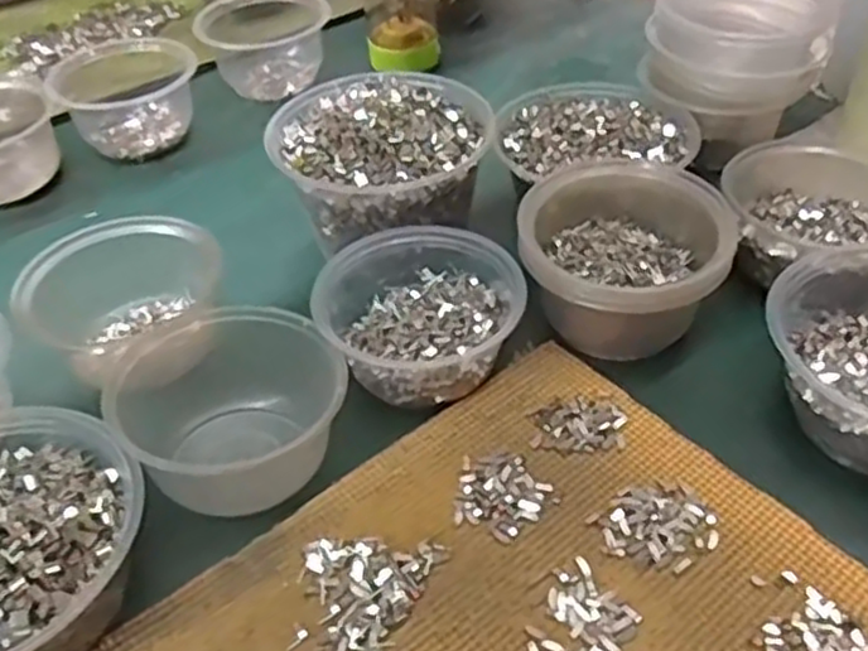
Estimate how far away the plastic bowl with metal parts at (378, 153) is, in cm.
56.8
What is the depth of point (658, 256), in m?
0.46
